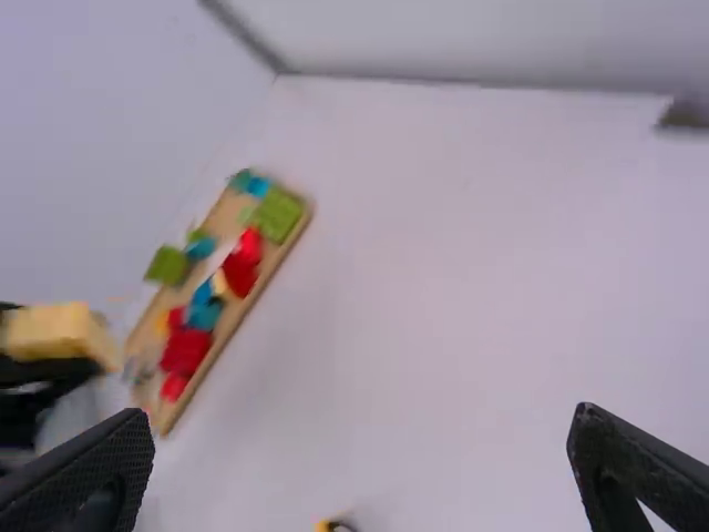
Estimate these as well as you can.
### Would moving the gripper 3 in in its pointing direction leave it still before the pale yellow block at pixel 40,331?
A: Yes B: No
A

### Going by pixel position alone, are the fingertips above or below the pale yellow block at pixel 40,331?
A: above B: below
B

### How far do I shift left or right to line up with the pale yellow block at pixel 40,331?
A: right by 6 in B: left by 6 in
B

